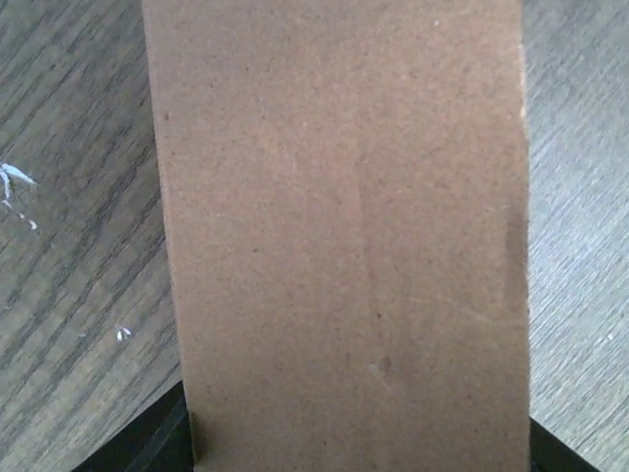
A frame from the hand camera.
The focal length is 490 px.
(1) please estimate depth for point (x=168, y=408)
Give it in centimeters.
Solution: 7.5
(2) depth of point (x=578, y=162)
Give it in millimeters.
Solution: 166
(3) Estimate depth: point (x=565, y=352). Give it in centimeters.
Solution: 17.8
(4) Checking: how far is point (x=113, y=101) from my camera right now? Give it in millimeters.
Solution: 159
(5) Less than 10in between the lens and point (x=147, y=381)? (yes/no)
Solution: yes
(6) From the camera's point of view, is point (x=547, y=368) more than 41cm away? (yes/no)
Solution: no
